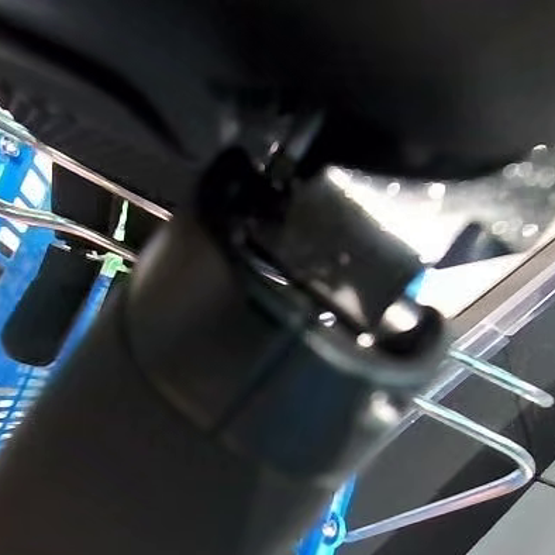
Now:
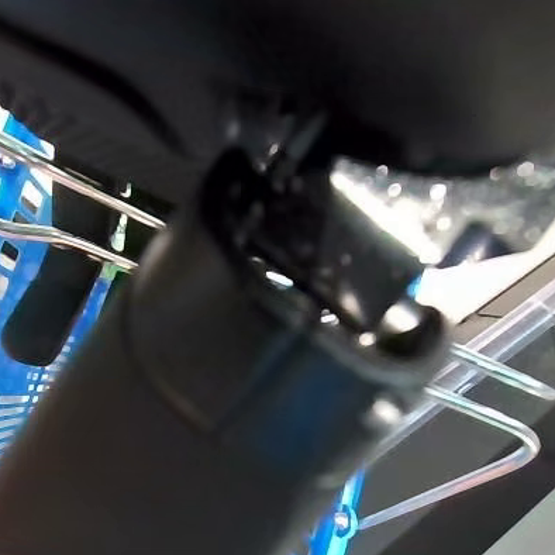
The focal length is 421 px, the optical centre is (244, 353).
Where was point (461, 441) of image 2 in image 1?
[426, 459]
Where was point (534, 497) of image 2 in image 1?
[498, 511]
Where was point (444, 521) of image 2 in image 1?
[414, 539]
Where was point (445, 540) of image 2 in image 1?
out of view
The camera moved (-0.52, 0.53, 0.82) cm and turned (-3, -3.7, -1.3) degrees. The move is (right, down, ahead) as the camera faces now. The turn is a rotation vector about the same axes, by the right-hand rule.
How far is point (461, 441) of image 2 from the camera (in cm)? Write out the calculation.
Match in image 1: (426, 459)
Lens distortion: small
Corrected for the turn = (426, 459) rotated by (3, 3.7, 1.3) degrees = (454, 443)
Disparity in x = 454 - 461 = -7 px, too small to triangulate
Depth by eye ≈ 60.7 cm
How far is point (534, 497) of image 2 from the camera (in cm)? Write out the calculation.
Match in image 1: (498, 511)
Lens distortion: small
Corrected for the turn = (498, 511) rotated by (3, 3.7, 1.3) degrees = (528, 498)
Disparity in x = 528 - 534 = -6 px, too small to triangulate
Depth by eye ≈ 68.9 cm
